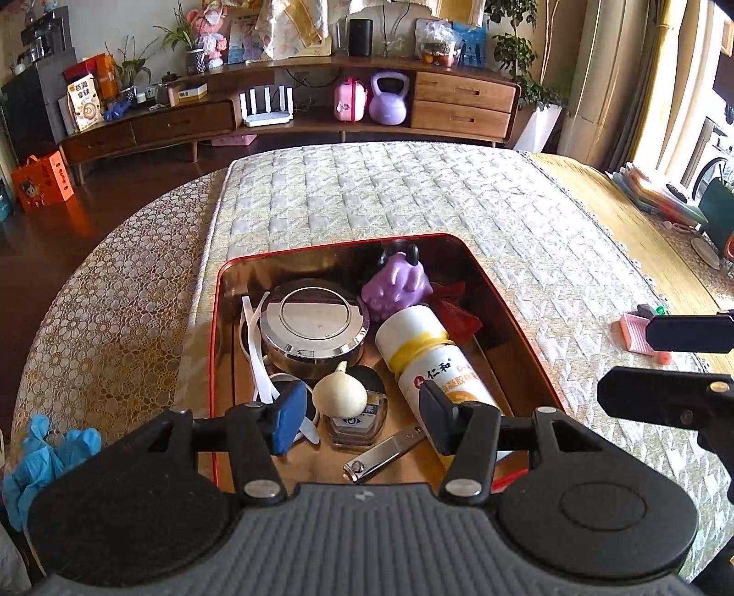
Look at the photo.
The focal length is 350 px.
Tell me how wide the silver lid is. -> 7.2 cm
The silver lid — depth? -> 22.7 cm
